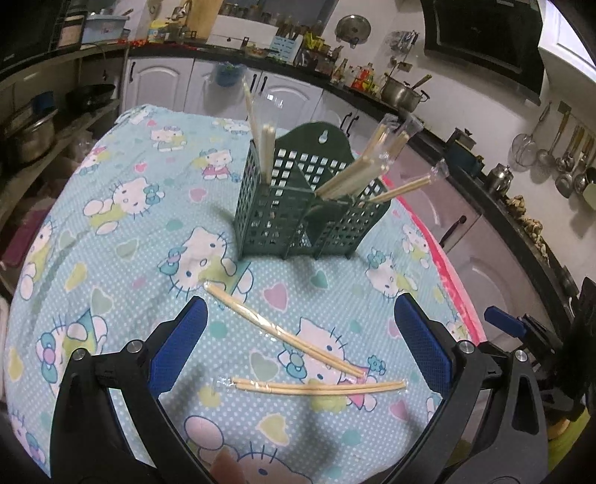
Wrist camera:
the dark green perforated utensil holder at x=298, y=207 camera range (cm):
24
additional distance pixel x=489, y=208 beyond the blue Hello Kitty cloth at x=149, y=223 (cm):
19
range to pixel x=104, y=220 (cm):
22
pixel x=114, y=142 or pixel x=229, y=281 farther away:
pixel x=114, y=142
camera depth of pixel x=152, y=249 (cm):
23
pixel x=237, y=231 camera depth (cm):
28
